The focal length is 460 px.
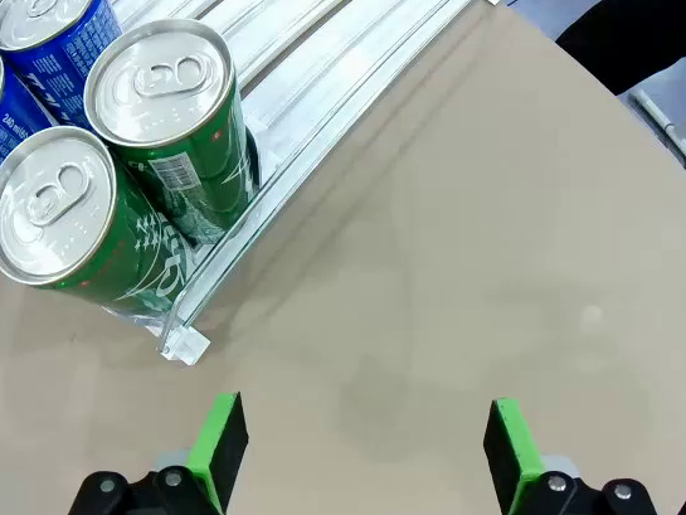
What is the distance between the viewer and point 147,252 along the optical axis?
0.545 feet

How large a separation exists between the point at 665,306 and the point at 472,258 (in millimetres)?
177

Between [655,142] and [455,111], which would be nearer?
[455,111]

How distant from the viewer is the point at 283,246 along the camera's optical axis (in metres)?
0.270

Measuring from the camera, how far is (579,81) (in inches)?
12.91

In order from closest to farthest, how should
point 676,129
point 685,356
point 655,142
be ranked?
point 685,356 < point 655,142 < point 676,129

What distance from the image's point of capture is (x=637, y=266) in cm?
29.9

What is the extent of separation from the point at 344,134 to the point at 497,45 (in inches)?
6.14

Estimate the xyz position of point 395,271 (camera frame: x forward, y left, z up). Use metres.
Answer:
(0.275, -0.032, -0.008)

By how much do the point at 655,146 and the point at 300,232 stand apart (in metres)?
0.317

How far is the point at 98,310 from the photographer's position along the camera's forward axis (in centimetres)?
24.9

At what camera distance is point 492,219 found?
29.0cm

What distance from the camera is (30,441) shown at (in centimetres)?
22.7

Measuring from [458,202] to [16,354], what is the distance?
30.8 cm

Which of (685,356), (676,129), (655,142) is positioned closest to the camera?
(685,356)

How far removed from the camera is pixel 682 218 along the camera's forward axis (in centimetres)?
31.6

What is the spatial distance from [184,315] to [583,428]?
27.0cm

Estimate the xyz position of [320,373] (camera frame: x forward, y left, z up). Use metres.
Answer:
(0.258, 0.013, -0.067)

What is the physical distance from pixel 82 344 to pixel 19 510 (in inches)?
5.22

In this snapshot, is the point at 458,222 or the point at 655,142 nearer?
the point at 458,222

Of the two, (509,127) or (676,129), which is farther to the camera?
(676,129)

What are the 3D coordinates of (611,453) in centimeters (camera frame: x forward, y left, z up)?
(26.7, -19.5, -14.1)

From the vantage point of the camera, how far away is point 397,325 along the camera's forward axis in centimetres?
26.9
